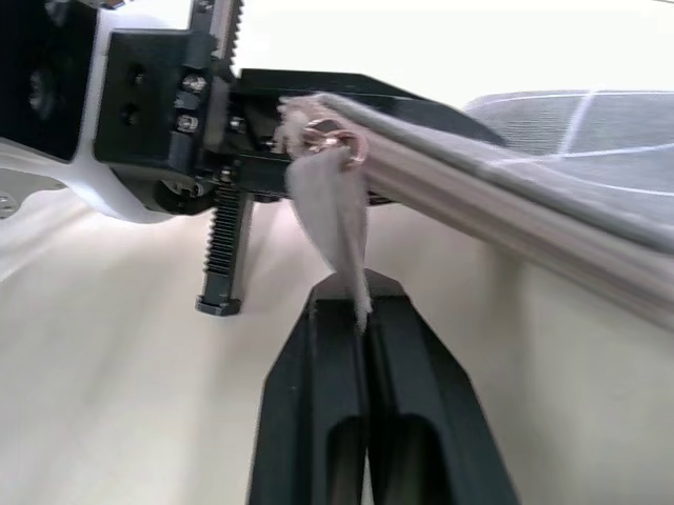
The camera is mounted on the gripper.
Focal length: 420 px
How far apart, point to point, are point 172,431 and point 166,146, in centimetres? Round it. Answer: 9 centimetres
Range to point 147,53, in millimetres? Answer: 102 millimetres
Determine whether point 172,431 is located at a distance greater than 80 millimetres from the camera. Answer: Yes
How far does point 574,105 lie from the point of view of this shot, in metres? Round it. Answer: 0.12 metres
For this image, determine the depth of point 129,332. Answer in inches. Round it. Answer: 7 inches
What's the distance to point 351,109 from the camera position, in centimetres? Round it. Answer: 8 centimetres
